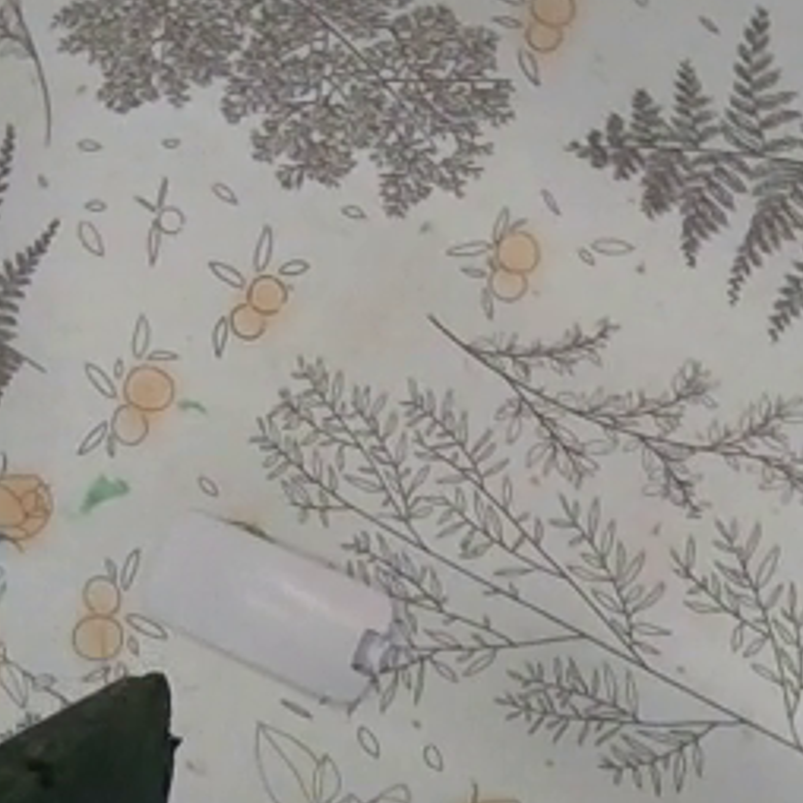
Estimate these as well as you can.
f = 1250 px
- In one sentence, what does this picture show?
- It shows a pale, elongated object lying on a light surface patterned with botanical drawings, with a dark shape at the bottom left corner.
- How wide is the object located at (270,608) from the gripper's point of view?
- 1.1in
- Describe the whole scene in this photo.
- A whitish, semi-glossy object with a narrow rounded shape and a small clear-looking piece at one end lies on a pale surface printed with fern fronds, leafy sprigs and orange berries. A dark, angular shape pokes in at the bottom left corner. There are also a couple of small green marks on the left side of the surface.
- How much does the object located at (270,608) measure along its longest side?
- My estimate is 2.5in.
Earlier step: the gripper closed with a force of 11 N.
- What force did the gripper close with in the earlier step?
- The gripper closed with a force of 11 N.
